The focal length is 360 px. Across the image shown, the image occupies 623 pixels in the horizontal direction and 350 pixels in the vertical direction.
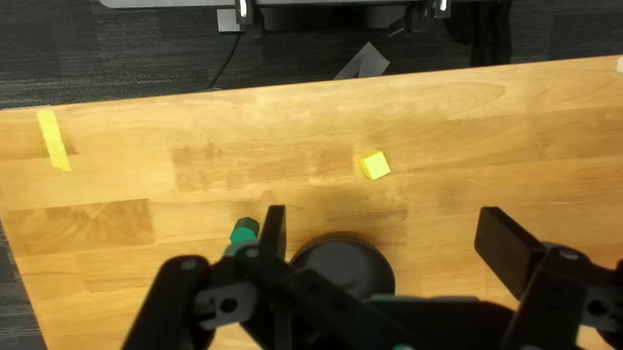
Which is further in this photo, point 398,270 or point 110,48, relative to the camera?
point 110,48

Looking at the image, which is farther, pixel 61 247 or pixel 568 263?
pixel 61 247

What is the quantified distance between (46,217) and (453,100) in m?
0.644

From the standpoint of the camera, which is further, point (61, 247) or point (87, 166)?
point (61, 247)

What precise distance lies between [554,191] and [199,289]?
2.025 ft

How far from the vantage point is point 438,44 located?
1.292 metres

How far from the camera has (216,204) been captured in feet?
1.823

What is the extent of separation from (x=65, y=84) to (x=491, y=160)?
140.1 cm

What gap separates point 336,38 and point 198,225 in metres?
0.949

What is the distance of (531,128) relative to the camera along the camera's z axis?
531 mm

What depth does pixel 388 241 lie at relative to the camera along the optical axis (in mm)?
580

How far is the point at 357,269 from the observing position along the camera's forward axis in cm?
59.0

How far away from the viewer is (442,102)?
20.38 inches

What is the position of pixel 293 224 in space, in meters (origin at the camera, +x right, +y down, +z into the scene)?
(-0.029, 0.077, 0.569)

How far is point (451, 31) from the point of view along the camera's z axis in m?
1.265

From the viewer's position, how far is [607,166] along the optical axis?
0.550 metres

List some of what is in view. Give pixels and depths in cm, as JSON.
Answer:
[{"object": "yellow cube", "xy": [375, 166], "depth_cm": 52.0}, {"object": "bowl", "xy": [351, 264], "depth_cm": 58.8}]

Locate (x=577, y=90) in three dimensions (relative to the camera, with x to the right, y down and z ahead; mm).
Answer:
(384, -125, 517)
